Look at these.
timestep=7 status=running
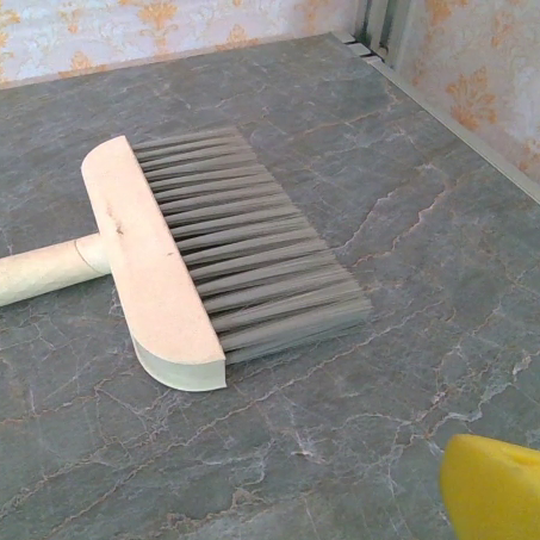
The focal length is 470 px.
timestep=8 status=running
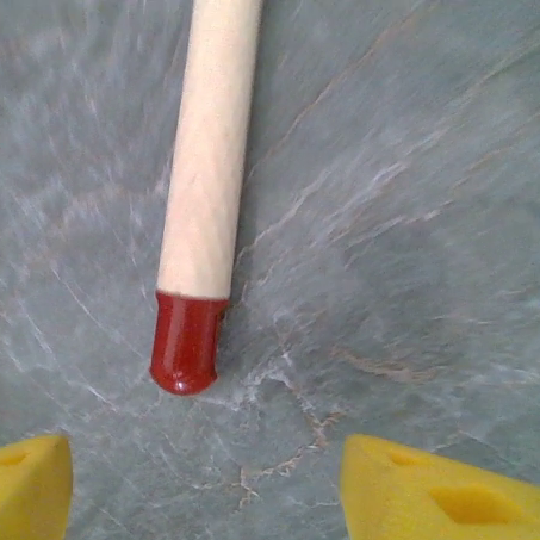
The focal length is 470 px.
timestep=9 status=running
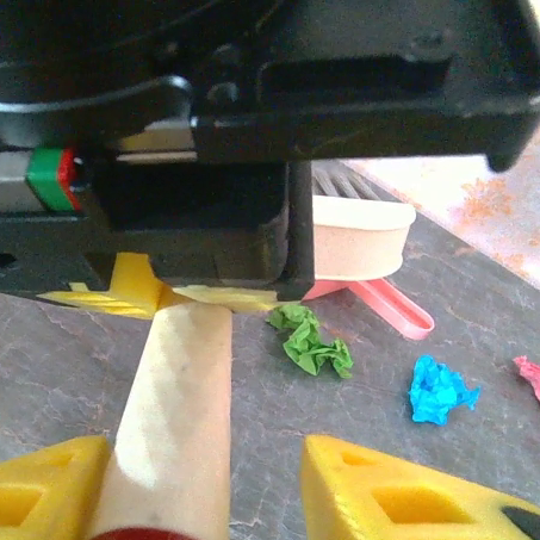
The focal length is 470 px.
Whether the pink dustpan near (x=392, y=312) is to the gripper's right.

Yes.

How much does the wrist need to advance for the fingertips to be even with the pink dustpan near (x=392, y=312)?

24.3 centimetres.

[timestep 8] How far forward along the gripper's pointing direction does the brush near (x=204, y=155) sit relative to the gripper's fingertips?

7.0 centimetres.

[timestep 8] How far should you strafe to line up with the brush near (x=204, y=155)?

Left: 0.1 centimetres.

